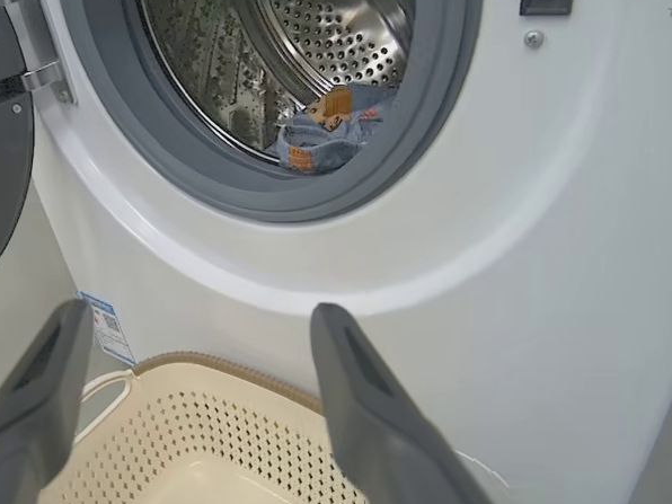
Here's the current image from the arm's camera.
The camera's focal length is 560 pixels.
Which one is closer to the lens, pixel (431, 237) or pixel (285, 310), in this image?
(a) pixel (285, 310)
(b) pixel (431, 237)
Answer: b
I'd like the distance from the camera to pixel (23, 166).
(a) 46 centimeters
(b) 131 centimeters
(c) 78 centimeters
Answer: a
Okay, pixel (620, 276) versus pixel (238, 345): which one's closer to the camera?
(a) pixel (620, 276)
(b) pixel (238, 345)
Answer: a
Which is closest to the camera between pixel (288, 426) and pixel (25, 11)?
(a) pixel (25, 11)
(b) pixel (288, 426)
Answer: a
